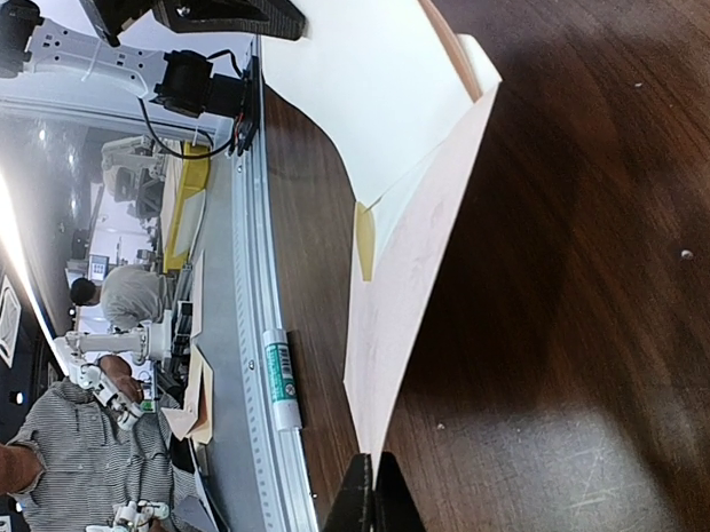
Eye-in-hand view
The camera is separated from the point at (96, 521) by 65 cm.
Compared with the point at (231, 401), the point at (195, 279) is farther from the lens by 34 cm.
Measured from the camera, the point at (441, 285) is 17 cm away.
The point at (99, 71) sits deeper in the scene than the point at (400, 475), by 29 cm.
